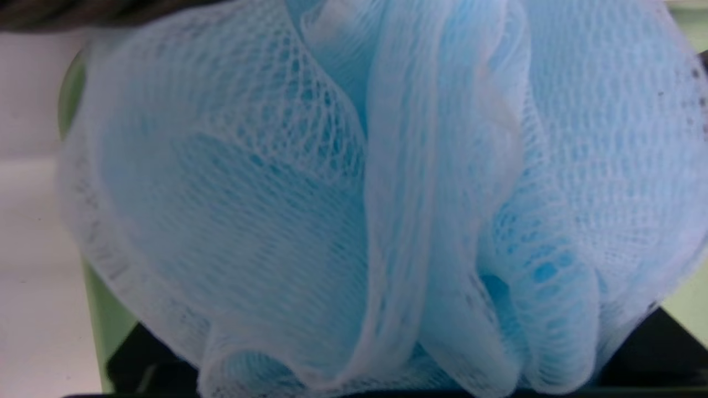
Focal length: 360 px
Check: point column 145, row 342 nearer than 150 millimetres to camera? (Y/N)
Y.
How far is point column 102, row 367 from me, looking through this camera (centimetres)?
About 14.1 centimetres.
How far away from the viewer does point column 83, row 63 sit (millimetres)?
About 127 millimetres.
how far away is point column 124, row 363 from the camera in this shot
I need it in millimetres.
About 63 millimetres.
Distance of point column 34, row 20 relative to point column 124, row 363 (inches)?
About 5.0 inches.
